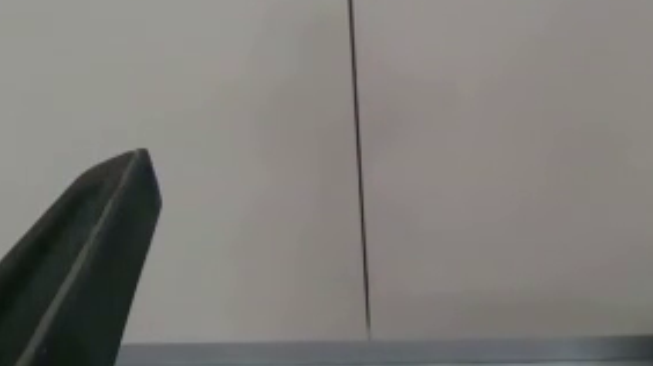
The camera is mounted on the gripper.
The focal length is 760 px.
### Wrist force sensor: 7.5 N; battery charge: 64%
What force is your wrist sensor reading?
My wrist force sensor reads 7.5 N.

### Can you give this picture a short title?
Pale panels with a dark seam

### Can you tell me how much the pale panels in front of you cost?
I can't tell what the panels cost from this photo.

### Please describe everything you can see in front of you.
I see two plain, pale panels side by side, separated by a thin dark line. A grey strip runs along the bottom of the view, and a dark gripper finger reaches in from the lower left.

### Would you say the cabinet doors near (x=575, y=54) sits under 0.3 metres away from the camera? Yes or no?
no

